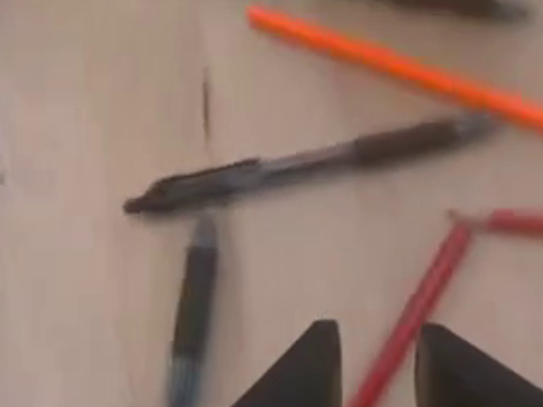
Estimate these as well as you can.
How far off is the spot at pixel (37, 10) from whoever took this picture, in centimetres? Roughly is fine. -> Approx. 30 centimetres.
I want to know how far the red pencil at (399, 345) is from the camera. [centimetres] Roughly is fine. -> Approx. 21 centimetres.
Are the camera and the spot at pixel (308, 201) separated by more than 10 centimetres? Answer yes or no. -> Yes.
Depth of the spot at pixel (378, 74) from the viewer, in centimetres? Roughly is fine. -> Approx. 25 centimetres.
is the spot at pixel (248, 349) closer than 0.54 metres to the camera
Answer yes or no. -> Yes.
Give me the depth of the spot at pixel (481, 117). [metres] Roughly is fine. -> Approx. 0.23 metres.
